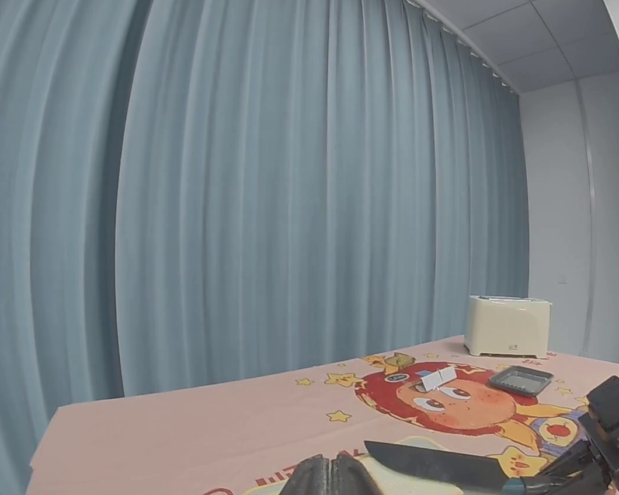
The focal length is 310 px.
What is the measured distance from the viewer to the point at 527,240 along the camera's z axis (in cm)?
252.1

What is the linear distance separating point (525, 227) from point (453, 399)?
9.025ft

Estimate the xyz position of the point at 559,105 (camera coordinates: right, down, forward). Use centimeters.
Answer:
(235.6, -149.3, 233.4)

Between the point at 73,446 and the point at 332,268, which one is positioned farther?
the point at 332,268

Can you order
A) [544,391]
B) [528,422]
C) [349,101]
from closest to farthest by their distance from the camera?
[528,422]
[544,391]
[349,101]

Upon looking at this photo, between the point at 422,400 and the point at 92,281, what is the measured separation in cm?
94.9

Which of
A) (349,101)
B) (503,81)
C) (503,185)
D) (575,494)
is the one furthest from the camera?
(503,81)

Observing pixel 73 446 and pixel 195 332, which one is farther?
pixel 195 332

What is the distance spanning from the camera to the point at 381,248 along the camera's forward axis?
1.51 meters

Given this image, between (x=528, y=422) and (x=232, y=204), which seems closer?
(x=528, y=422)

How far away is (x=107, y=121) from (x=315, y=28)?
3.480 ft

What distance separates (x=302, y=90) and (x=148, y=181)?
76.8 centimetres

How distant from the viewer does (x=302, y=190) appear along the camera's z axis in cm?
127.4

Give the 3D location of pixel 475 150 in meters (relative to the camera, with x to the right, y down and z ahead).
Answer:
(1.199, -0.748, 2.057)

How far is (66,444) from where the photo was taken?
0.912 ft

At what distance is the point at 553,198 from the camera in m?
2.38

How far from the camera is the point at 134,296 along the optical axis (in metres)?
0.87

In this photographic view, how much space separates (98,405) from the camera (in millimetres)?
400

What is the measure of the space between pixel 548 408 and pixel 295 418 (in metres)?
0.43

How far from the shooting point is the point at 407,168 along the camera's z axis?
1626 millimetres

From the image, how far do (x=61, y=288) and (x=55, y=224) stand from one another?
0.639 feet

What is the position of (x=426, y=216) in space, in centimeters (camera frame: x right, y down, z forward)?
(66.6, -18.9, 169.3)

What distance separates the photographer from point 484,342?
71.9cm
